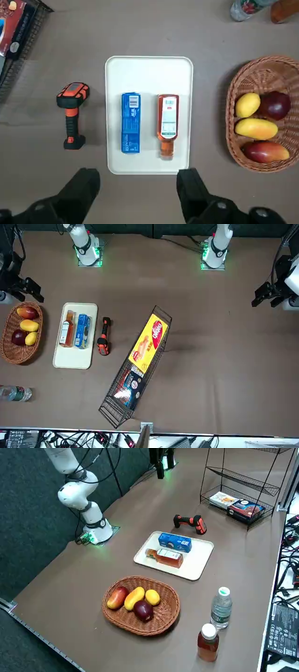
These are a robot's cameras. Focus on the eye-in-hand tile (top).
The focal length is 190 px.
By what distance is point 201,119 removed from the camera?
59.1cm

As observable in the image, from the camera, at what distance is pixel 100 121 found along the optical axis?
1.939ft

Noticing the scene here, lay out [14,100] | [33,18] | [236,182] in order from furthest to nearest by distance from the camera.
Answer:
[236,182] > [14,100] > [33,18]

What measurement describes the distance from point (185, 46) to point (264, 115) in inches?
12.49

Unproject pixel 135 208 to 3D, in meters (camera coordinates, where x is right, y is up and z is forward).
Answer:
(-0.047, -0.337, 0.634)

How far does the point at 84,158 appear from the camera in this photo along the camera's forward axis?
60.9 cm

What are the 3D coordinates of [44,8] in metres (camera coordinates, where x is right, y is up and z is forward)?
(-0.304, 0.300, 0.534)

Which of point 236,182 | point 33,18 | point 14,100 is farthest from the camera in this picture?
point 236,182

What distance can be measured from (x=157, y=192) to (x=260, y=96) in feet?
1.508

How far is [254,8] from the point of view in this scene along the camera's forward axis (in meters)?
0.468

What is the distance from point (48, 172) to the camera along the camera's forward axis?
2.019ft

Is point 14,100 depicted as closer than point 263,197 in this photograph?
Yes

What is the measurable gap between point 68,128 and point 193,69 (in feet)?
1.318

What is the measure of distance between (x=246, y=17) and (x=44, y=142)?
723 mm

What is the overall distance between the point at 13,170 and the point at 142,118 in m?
0.471

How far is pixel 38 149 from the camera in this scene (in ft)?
1.982

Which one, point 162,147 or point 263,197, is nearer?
point 162,147

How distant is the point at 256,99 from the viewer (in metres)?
0.528

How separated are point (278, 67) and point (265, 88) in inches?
2.65

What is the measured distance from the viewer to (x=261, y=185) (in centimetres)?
62.5

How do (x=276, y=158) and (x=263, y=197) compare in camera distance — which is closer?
(x=276, y=158)

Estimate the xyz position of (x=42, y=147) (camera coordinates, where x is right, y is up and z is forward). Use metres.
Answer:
(-0.351, -0.117, 0.604)

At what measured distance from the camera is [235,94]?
1.751 ft
